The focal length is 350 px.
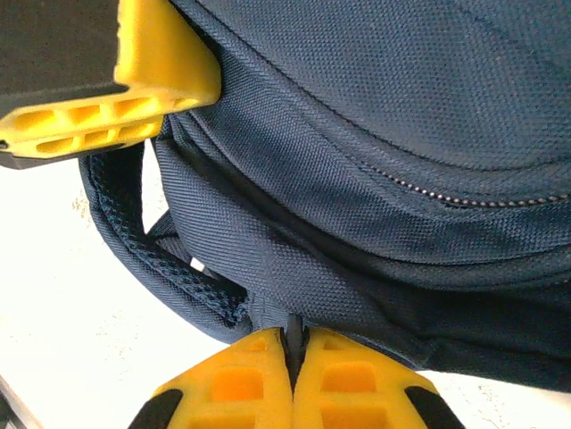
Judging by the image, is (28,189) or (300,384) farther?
(28,189)

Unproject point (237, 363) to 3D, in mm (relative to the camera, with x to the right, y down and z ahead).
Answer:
(-11, 31, 72)

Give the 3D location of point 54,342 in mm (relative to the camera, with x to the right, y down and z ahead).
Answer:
(-187, 103, 276)

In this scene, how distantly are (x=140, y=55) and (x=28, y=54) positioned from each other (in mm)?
23

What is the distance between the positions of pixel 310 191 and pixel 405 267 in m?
0.037

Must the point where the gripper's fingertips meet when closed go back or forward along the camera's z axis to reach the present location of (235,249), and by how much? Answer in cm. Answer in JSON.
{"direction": "forward", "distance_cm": 2.0}

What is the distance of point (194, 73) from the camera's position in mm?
103

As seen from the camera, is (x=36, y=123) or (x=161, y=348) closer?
(x=36, y=123)

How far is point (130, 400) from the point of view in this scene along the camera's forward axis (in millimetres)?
227

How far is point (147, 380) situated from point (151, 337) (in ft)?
0.087

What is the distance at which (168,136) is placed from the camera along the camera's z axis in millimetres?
130

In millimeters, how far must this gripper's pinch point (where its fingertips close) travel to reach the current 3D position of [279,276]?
21

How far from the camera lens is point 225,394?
68mm

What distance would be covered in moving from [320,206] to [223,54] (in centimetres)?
5.6

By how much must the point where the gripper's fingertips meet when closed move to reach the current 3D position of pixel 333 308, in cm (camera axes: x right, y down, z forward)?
(1.2, -0.8, 0.8)

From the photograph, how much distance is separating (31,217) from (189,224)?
0.963 feet

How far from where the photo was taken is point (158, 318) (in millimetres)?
229

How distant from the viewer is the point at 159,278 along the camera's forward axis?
0.138 meters

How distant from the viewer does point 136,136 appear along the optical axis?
0.121 m

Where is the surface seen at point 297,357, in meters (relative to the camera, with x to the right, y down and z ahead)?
(0.002, 0.031, 0.075)

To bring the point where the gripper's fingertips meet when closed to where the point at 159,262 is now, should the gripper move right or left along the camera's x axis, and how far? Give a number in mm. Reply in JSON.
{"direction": "left", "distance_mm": 52}

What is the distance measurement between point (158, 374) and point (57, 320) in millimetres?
122

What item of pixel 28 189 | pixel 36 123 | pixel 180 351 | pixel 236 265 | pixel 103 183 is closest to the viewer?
pixel 36 123

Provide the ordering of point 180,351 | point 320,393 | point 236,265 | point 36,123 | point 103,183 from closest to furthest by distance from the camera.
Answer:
point 320,393 < point 36,123 < point 236,265 < point 103,183 < point 180,351

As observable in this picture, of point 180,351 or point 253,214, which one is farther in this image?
point 180,351

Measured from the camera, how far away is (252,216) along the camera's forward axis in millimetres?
111

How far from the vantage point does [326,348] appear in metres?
0.079
